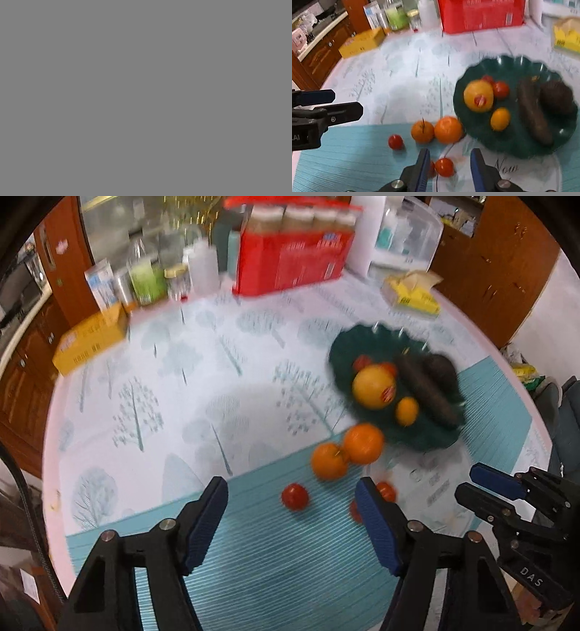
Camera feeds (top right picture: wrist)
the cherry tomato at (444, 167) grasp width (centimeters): 2.9
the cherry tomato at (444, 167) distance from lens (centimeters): 22.5
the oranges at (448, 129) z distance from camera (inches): 9.8
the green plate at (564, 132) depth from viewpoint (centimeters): 21.9
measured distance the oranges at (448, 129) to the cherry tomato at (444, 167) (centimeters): 5.7
